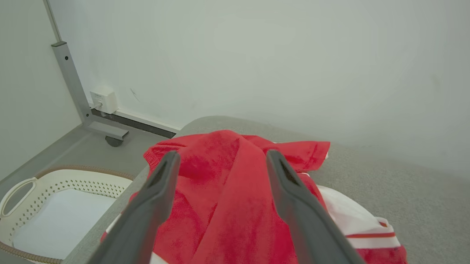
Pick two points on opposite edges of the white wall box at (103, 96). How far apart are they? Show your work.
True size ~ 11.1 cm
Opposite edges: (101, 86), (107, 113)
Apparent size = sqrt((107 - 101)**2 + (113 - 86)**2) = 28 px
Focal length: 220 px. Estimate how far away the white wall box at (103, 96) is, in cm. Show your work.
Distance = focal length * true size / apparent size = 220 * 11.1 / 28 = 87.2 cm
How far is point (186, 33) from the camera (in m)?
0.625
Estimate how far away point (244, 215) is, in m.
0.163
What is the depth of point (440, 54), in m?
0.447
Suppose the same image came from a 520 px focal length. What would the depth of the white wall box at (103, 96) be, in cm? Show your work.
Distance = focal length * true size / apparent size = 520 * 11.1 / 28 = 206.1 cm
